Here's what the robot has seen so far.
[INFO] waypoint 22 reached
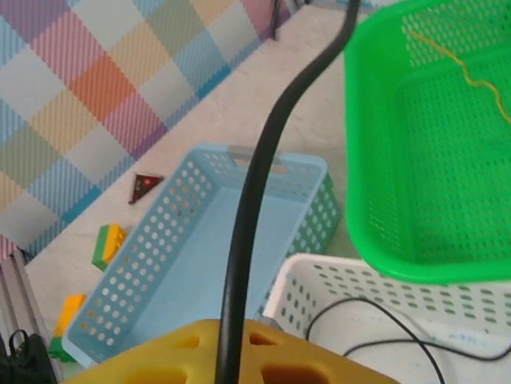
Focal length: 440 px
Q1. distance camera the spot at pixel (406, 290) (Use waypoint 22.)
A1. 38.8 centimeters

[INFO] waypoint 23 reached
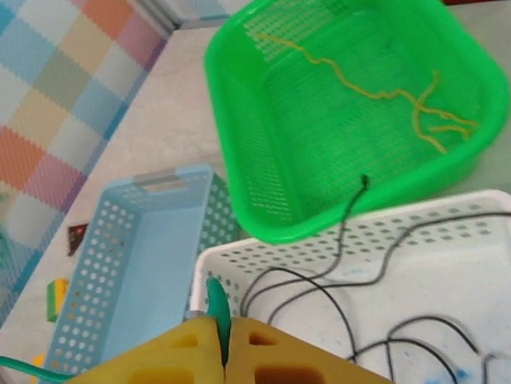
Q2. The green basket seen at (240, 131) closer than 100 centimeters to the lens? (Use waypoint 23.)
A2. yes

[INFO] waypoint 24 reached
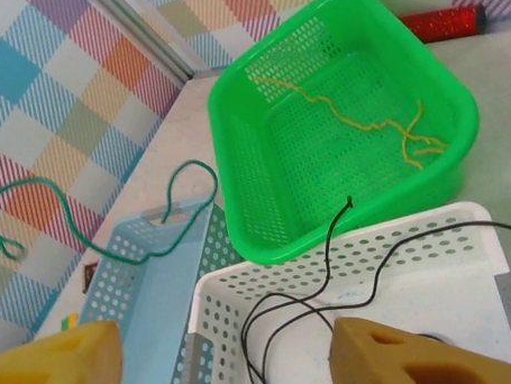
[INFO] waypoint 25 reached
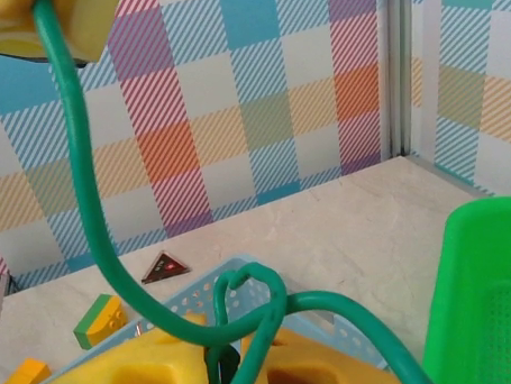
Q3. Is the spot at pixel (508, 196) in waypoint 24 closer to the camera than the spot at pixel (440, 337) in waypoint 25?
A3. no

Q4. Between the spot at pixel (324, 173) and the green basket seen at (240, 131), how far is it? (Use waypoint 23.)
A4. 11.4 centimeters

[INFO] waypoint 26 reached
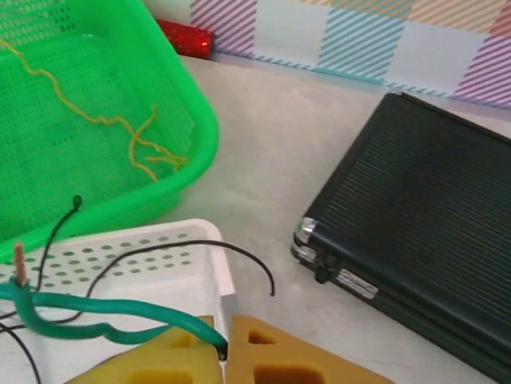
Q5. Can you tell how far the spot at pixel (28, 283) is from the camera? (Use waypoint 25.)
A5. 71.4 centimeters

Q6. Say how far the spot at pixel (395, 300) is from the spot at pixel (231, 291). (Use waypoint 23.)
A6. 17.1 centimeters

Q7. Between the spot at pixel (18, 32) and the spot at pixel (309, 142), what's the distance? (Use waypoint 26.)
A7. 39.3 centimeters

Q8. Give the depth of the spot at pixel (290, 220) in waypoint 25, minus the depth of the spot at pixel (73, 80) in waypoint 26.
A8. 17.1 centimeters

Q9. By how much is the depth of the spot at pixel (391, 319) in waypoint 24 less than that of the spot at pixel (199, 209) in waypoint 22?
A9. 17.6 centimeters

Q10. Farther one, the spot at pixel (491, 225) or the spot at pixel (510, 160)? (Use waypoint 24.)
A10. the spot at pixel (510, 160)

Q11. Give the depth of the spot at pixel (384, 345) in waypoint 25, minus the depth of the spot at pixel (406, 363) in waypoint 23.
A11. -33.4 centimeters

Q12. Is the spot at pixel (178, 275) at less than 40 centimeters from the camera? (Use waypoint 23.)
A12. no

